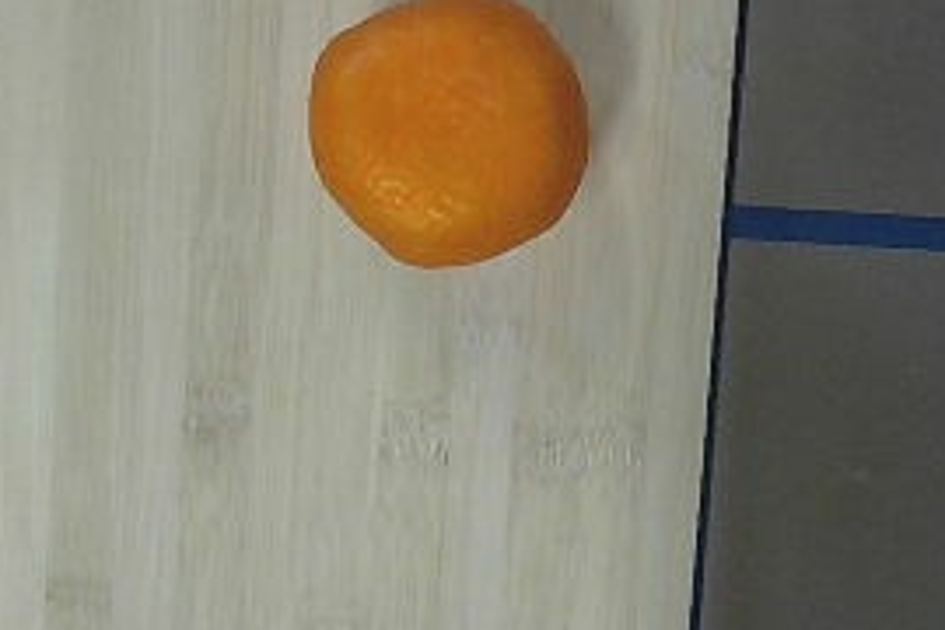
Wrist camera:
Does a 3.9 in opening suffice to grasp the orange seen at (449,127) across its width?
Yes.
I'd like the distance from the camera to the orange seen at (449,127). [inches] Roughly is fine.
16
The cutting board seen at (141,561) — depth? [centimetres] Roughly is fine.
48
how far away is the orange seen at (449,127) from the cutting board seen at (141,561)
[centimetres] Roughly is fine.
17
